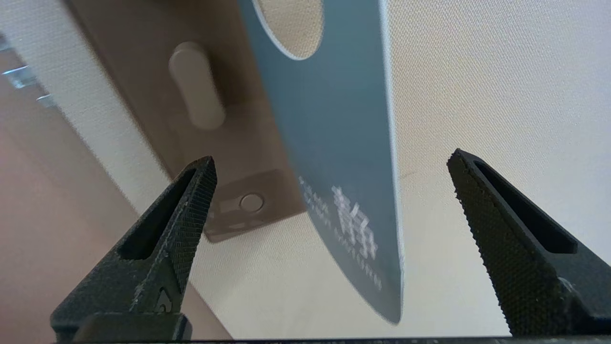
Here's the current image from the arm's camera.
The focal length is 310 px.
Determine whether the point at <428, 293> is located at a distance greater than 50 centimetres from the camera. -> No
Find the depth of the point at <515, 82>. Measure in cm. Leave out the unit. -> 25.8
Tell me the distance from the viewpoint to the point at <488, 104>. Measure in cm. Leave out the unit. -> 26.4
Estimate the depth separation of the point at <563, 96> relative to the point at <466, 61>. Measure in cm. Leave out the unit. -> 4.6
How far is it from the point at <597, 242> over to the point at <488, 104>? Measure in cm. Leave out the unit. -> 32.4
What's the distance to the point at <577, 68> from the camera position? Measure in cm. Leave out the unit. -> 26.4
